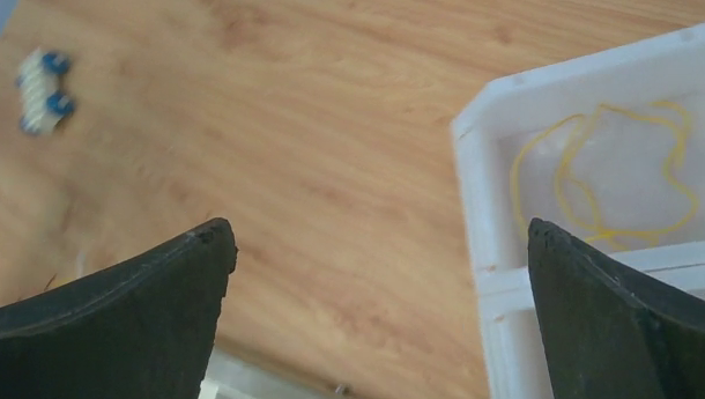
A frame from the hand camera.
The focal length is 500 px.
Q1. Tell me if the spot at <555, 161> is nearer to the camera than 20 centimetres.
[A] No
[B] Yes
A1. A

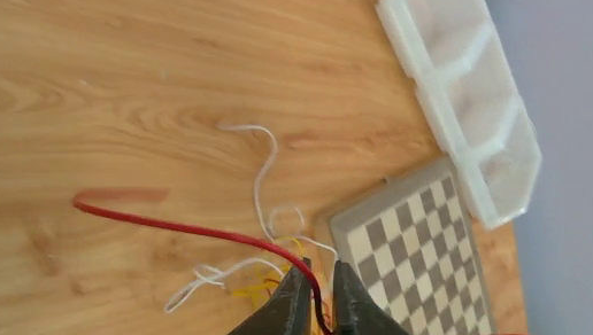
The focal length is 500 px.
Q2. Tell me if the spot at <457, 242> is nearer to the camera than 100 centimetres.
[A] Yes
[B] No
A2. A

